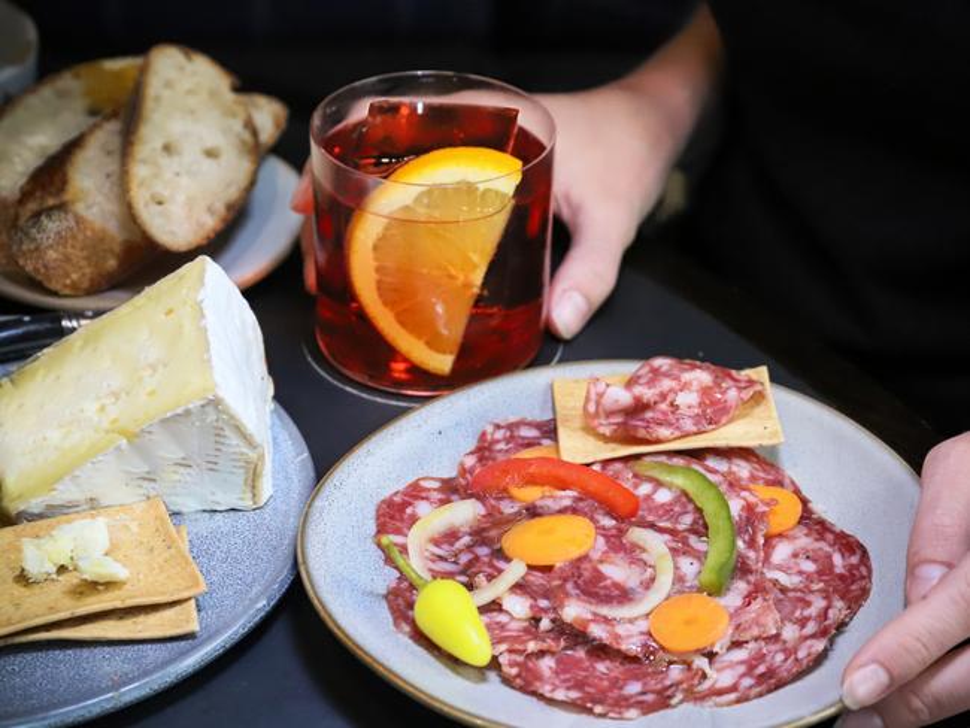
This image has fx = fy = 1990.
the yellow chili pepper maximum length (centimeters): 5.1
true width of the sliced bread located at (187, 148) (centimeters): 5.5
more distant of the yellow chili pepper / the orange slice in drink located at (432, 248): orange slice in drink
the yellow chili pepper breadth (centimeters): 1.8
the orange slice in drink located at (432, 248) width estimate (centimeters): 5.1
